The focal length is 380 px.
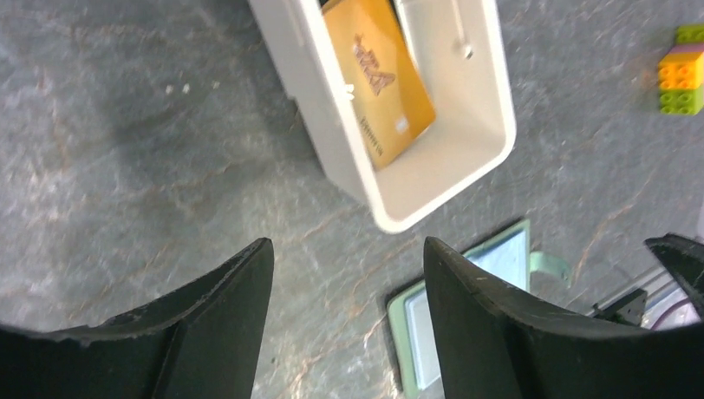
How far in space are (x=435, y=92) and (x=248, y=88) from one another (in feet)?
0.367

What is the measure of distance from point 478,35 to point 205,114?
14.0 cm

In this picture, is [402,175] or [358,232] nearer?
[402,175]

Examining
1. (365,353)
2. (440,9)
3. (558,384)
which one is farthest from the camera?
(365,353)

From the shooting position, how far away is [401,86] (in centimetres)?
21.6

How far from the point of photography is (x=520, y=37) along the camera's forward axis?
279 mm

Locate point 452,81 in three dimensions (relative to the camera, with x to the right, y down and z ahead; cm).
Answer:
(5.7, -6.8, 21.5)

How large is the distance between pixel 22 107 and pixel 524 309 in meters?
0.189

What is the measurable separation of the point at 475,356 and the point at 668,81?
469mm

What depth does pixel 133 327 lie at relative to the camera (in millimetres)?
67

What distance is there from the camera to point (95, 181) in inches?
6.49

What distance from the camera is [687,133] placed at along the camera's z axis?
478mm

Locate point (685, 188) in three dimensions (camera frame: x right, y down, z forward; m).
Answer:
(0.469, -0.015, 0.522)

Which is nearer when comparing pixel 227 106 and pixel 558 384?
pixel 558 384

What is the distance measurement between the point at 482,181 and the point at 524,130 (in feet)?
0.191

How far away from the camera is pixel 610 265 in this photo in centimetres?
45.7

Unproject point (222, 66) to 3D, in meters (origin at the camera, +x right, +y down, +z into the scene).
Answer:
(-0.062, -0.064, 0.180)

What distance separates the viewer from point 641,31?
363 mm

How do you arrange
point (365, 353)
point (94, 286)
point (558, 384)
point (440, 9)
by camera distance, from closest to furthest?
point (558, 384) < point (94, 286) < point (440, 9) < point (365, 353)

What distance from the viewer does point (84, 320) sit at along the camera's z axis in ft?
0.578

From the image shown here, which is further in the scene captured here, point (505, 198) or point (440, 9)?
point (505, 198)

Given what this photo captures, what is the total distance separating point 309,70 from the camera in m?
0.157

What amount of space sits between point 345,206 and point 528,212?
193 millimetres
